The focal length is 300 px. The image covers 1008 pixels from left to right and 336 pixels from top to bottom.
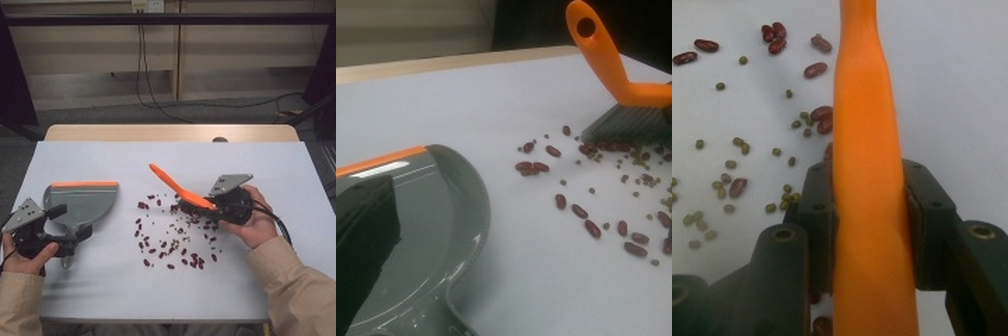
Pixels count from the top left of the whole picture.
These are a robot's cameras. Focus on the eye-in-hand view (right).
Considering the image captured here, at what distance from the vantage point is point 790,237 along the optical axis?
7.1 centimetres

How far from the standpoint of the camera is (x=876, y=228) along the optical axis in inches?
3.03

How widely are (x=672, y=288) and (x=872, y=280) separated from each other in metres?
0.044

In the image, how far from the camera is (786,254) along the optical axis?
0.064 m

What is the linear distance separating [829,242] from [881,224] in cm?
1.4

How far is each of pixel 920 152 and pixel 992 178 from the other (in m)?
0.045

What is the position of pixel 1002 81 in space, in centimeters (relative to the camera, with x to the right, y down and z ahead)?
(12.0, -6.4, 22.4)

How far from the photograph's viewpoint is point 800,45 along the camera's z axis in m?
0.210

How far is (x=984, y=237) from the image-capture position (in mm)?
68

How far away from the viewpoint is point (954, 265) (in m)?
0.072

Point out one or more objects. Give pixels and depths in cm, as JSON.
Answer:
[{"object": "brush", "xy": [867, 139], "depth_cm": 7.9}]

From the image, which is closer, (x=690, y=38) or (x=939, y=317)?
(x=939, y=317)

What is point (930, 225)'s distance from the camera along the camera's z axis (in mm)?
75

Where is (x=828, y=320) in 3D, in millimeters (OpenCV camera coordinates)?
(-5, 63, 125)

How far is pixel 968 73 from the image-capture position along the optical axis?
0.222 meters

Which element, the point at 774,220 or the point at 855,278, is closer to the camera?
the point at 855,278

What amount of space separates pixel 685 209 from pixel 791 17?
15.8 centimetres

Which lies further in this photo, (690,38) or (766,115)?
(690,38)
